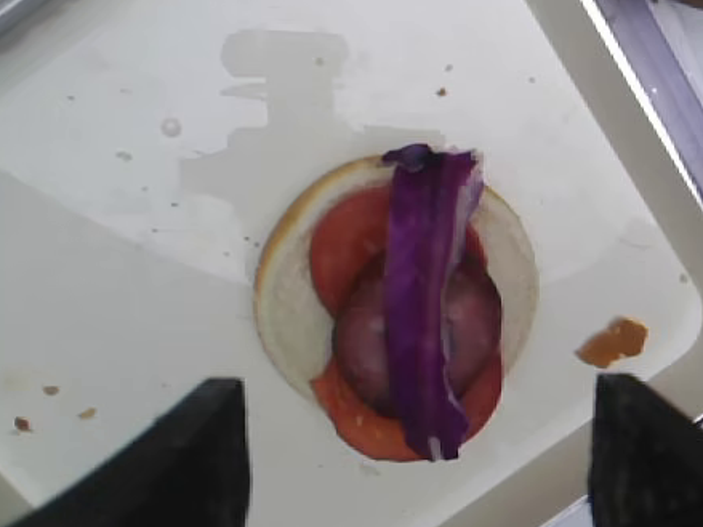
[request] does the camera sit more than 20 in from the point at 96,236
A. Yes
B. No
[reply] B
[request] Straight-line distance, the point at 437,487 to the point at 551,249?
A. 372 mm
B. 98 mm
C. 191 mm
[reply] B
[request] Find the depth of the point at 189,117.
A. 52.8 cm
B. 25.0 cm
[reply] B
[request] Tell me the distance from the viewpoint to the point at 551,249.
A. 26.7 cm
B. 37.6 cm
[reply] A
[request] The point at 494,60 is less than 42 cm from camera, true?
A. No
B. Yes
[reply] B
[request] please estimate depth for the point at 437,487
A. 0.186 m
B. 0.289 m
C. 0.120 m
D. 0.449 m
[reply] B
